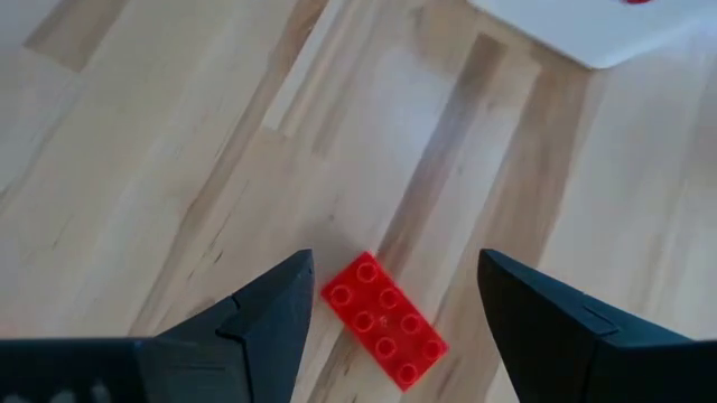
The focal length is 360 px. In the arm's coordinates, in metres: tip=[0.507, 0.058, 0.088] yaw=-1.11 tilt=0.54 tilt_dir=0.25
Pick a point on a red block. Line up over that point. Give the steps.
Red block: pixel (383, 319)
Spot straight below the gripper: (369, 264)
Gap right in the picture ~ 0.007 m
Gap up in the picture ~ -0.026 m
Picture right, in the arm's axes = (cos(yaw), sin(yaw)) = (cos(-1.11), sin(-1.11)) = (0.445, -0.896)
Picture up, in the arm's axes = (-sin(yaw), cos(yaw)) = (0.896, 0.445)
Move = gap right * picture right + gap up * picture up = 0.007 * (0.445, -0.896) + (-0.026) * (0.896, 0.445) = (-0.020, -0.018) m
Goal = tip + move = (0.507, 0.058) + (-0.020, -0.018) = (0.487, 0.040) m
Distance to move = sqrt((-0.020)**2 + (-0.018)**2) = 0.027 m
Lined up before moving (within 0.02 m)? 0.027 >= 0.02, so no
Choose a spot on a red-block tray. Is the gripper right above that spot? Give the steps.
Red-block tray: pixel (583, 28)
Spot straight below the gripper: (369, 264)
Gap right in the picture ~ 0.117 m
Gap up in the picture ~ 0.127 m
Picture right, in the arm's axes = (cos(yaw), sin(yaw)) = (cos(-1.11), sin(-1.11)) = (0.445, -0.896)
Picture up, in the arm's axes = (-sin(yaw), cos(yaw)) = (0.896, 0.445)
Move = gap right * picture right + gap up * picture up = 0.117 * (0.445, -0.896) + 0.127 * (0.896, 0.445) = (0.166, -0.048) m
Goal = tip + move = (0.507, 0.058) + (0.166, -0.048) = (0.673, 0.010) m
Distance to move = sqrt(0.166**2 + (-0.048)**2) = 0.173 m
Lined up (within 0.02 m)? 0.173 >= 0.02, so no
